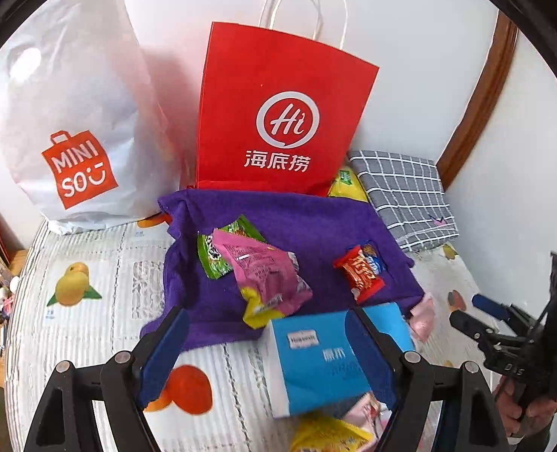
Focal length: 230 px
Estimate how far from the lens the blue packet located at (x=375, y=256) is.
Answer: 13.5 in
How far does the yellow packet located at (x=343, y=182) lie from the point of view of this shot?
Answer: 16.7 in
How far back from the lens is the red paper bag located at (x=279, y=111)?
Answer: 10.6 in
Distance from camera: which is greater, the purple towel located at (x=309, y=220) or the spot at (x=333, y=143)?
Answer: The purple towel located at (x=309, y=220)
